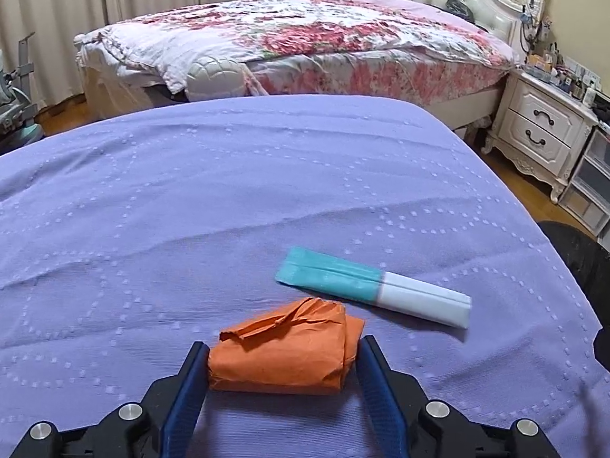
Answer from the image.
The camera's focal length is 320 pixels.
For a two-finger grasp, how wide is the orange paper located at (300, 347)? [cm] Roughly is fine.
My estimate is 3 cm.
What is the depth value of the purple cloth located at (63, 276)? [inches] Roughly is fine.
6 in from the camera.
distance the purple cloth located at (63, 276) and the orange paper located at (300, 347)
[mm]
I get 146 mm.
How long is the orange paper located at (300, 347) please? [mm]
My estimate is 51 mm.
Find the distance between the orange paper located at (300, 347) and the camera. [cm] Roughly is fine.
I'd say 11 cm.
